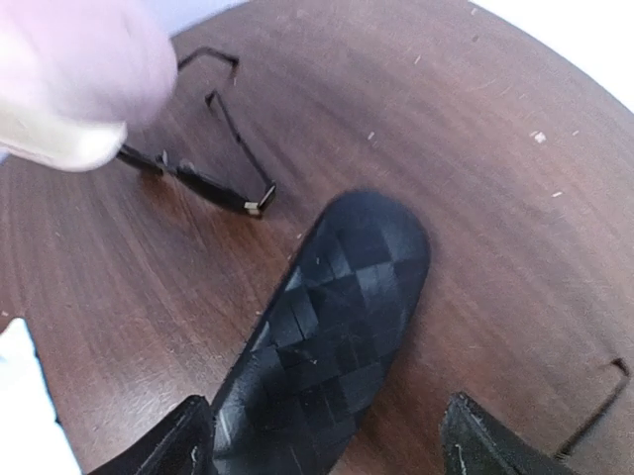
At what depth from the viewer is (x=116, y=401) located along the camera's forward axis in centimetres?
15.5

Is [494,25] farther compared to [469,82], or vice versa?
[494,25]

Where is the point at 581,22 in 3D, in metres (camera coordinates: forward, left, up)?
(0.256, -0.304, 0.250)

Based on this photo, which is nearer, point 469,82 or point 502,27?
point 469,82

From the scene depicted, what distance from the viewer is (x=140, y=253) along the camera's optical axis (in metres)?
0.196

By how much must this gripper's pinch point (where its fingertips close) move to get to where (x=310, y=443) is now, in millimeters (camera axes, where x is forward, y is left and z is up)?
(28, 6, -31)

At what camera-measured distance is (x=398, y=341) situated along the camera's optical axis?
14.5 centimetres

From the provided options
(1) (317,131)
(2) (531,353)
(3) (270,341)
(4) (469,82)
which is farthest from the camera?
(4) (469,82)

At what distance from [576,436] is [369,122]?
0.236 metres

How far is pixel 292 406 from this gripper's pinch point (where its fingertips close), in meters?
0.038

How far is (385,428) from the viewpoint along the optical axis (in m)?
0.148

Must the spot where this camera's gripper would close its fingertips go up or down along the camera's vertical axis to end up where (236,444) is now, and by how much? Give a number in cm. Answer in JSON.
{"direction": "down", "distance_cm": 3.1}

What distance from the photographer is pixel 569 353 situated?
155 millimetres

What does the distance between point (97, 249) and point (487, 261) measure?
256 mm

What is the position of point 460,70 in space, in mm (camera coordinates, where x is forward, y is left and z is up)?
(262, -125, 149)

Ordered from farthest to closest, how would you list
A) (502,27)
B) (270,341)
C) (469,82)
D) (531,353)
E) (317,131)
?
(502,27) > (469,82) > (317,131) > (531,353) > (270,341)

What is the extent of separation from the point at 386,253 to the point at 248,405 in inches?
3.63

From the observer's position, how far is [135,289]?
18.5 cm

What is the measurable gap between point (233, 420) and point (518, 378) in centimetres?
14.9

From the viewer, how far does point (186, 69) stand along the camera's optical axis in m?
0.279

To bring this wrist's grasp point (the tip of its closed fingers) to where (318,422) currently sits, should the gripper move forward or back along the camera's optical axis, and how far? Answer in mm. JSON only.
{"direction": "forward", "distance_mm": 32}

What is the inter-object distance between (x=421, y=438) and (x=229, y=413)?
9.6 cm

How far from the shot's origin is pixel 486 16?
31.7 centimetres

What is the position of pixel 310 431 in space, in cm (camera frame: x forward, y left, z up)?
(12.2, 0.5, -8.1)

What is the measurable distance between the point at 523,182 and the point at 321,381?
0.190 m

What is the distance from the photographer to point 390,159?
0.717 feet

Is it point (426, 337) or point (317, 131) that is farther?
point (317, 131)
